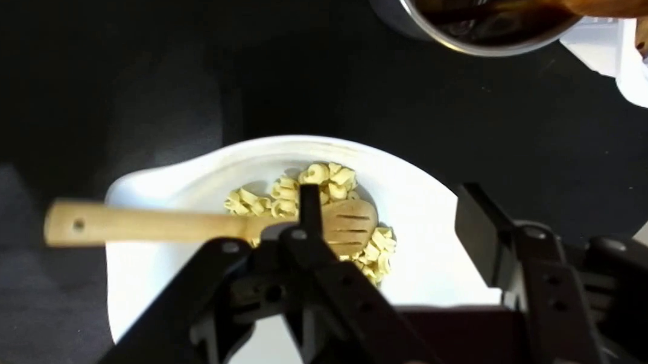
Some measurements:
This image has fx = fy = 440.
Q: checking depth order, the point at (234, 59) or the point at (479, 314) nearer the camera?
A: the point at (479, 314)
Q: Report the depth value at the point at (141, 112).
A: approx. 434 millimeters
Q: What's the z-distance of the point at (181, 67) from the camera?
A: approx. 423 millimeters
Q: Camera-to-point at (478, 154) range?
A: approx. 463 millimeters
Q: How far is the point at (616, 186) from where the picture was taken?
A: approx. 480 millimeters
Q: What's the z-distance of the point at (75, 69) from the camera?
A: approx. 419 millimeters
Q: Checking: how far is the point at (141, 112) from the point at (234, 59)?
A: approx. 108 millimeters
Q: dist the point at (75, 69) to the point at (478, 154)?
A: approx. 410 millimeters
